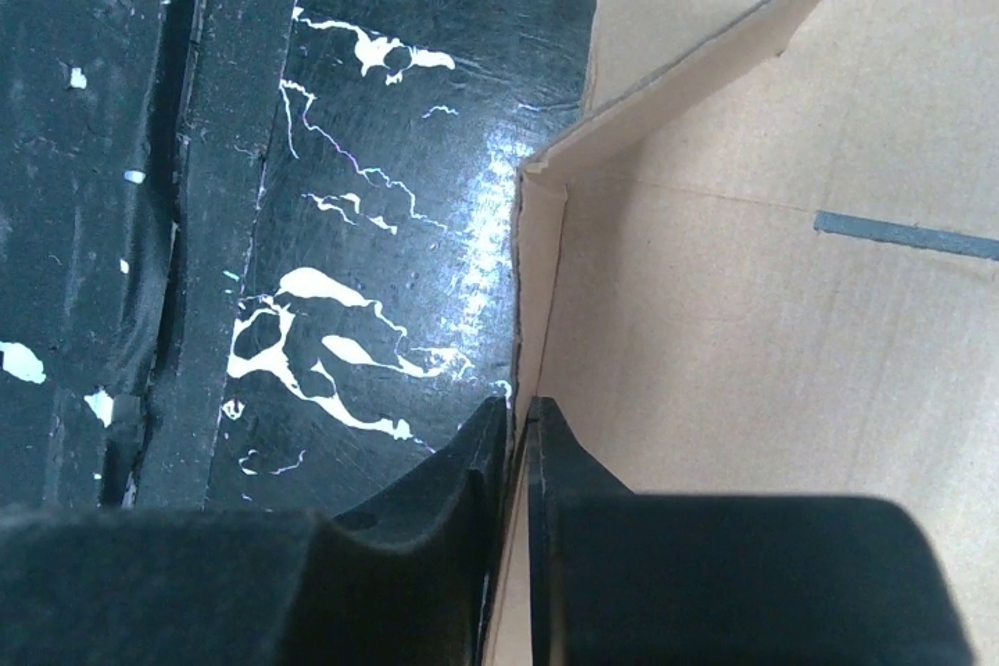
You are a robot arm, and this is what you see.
What's the straight-line gap from fingertip to the box at <763, 354>? Roughly is fine. Write numbers in words. sixty-three millimetres
